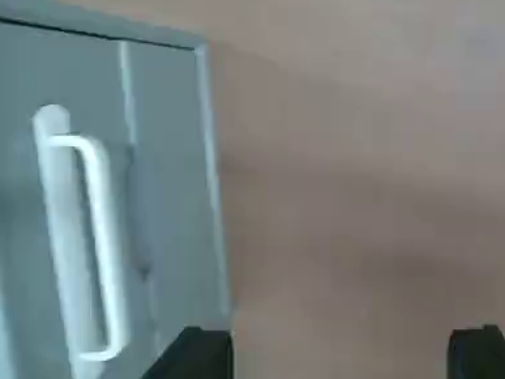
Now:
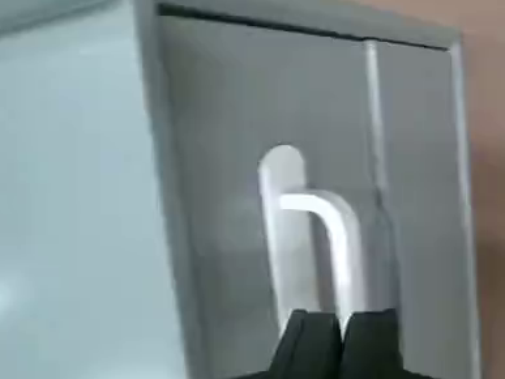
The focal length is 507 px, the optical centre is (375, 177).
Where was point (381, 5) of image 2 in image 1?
[144, 11]
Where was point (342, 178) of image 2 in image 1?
[99, 133]
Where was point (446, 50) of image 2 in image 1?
[192, 50]
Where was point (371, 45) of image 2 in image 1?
[123, 43]
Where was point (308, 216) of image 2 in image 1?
[71, 149]
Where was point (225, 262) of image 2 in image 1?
[10, 173]
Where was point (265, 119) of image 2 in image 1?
[39, 87]
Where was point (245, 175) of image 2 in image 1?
[23, 124]
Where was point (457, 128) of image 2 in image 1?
[203, 110]
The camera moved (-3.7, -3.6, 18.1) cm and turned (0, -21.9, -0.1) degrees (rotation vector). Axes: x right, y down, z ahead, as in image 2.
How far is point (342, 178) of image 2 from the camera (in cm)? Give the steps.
Match in image 1: (99, 133)
Lens distortion: small
Without the rotation = (99, 133) rotated by (0, 21.9, 0.1) degrees = (316, 138)
Disparity in y = 138 − 178 = -40 px
Pixels from centre = 138 − 177 = -39 px
Depth = (focal length × move down − pixels from centre × move ahead) / disparity = (507 × (-3.6) − (-39) × 18.1) / (-40) = (-1825.2 − (-705.9)) / (-40) = -1119.3 / (-40) = 28.0 cm
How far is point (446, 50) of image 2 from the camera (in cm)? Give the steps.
Match in image 1: (192, 50)
Lens distortion: small
Without the rotation = (192, 50) rotated by (0, 21.9, 0.1) degrees = (393, 57)
Disparity in x = 393 − 446 = -53 px
Pixels from centre = 393 − 375 = 18 px
Depth = (focal length × move right − pixels from centre × move ahead) / disparity = (507 × (-3.7) − 18 × 18.1) / (-53) = (-1875.9 − 325.8) / (-53) = -2201.7 / (-53) = 41.5 cm
